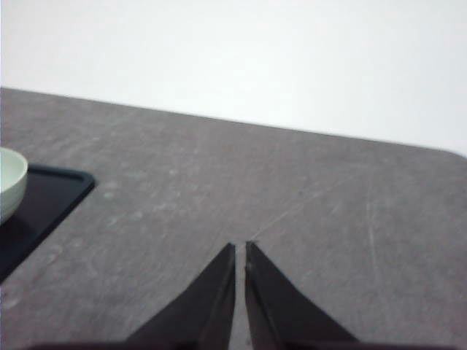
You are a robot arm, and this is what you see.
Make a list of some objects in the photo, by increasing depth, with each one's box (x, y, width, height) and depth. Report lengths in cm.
- light green bowl: [0, 147, 28, 78], 33.6 cm
- black tray: [0, 165, 95, 118], 38.8 cm

